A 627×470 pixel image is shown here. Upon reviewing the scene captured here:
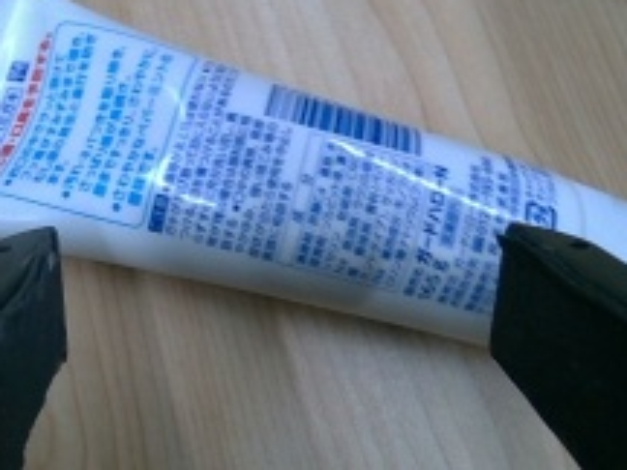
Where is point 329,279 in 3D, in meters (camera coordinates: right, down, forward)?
(0.003, 0.009, 0.133)

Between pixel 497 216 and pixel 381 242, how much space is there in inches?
0.92

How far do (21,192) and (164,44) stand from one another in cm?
4.4

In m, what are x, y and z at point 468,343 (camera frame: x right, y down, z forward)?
(0.037, 0.026, 0.161)

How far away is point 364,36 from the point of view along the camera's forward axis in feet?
0.553

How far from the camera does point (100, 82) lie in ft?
0.405

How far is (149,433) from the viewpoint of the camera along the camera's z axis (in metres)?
0.132

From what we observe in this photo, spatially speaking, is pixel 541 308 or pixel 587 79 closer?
pixel 541 308

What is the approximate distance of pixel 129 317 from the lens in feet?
0.441

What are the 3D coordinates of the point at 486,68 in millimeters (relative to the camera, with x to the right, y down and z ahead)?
(46, -46, 179)

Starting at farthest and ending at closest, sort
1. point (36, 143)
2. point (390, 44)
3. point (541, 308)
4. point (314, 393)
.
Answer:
point (390, 44) > point (314, 393) > point (36, 143) > point (541, 308)

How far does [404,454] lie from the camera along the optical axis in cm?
15.0

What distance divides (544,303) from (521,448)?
0.083 meters

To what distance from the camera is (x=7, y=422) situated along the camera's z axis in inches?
2.76

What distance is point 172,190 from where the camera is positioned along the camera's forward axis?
0.122 meters

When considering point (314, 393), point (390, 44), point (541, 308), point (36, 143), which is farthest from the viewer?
point (390, 44)

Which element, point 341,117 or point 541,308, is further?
point 341,117

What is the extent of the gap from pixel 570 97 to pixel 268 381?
11.7 cm

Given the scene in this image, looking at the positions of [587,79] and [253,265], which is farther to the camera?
[587,79]

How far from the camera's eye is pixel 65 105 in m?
0.122

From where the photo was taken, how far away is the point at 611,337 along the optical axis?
7.9cm

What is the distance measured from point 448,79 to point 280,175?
0.233ft

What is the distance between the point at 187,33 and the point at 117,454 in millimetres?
99
